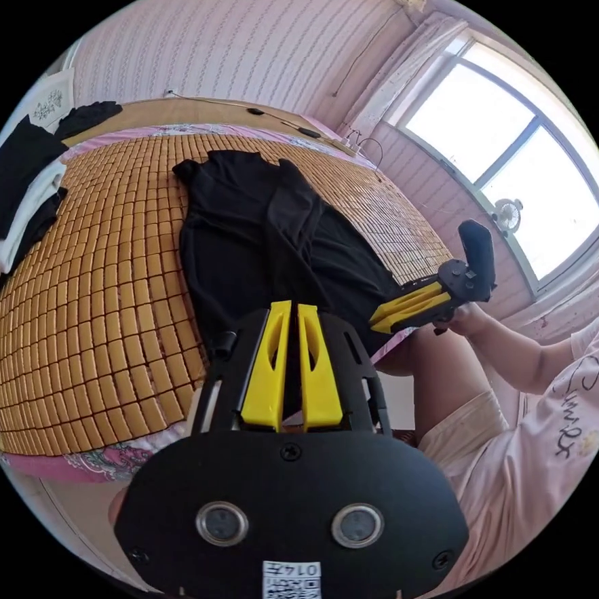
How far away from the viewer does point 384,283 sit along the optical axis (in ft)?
1.667

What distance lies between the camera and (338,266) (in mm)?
452

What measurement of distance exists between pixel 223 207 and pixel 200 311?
0.263 metres

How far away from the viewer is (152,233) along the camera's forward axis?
1.012 feet

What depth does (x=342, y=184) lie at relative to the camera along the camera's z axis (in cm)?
77.4

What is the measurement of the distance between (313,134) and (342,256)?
124.6 cm

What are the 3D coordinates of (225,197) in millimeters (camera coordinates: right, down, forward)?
(-185, -255, 418)

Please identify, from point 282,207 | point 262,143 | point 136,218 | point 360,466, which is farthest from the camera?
point 262,143

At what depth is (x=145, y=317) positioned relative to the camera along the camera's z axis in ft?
0.802

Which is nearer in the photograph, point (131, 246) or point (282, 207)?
point (131, 246)

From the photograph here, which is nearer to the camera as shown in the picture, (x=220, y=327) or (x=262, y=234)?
(x=220, y=327)

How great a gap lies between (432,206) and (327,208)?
5.494 feet

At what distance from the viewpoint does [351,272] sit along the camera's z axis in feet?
1.509

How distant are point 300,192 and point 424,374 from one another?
26.15 inches

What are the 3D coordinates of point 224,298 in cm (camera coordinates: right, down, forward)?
(-12.7, -0.1, 31.0)

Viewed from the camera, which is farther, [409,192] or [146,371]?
[409,192]

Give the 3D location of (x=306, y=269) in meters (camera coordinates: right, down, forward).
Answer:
(0.014, -0.061, 0.388)

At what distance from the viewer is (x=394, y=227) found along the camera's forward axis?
2.521ft

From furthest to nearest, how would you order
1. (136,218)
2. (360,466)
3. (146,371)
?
(136,218) > (146,371) > (360,466)

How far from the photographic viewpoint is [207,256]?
0.329 m

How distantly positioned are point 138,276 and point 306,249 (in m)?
0.353

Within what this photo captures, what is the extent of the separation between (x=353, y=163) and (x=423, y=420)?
1416 mm

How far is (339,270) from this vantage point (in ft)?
1.458
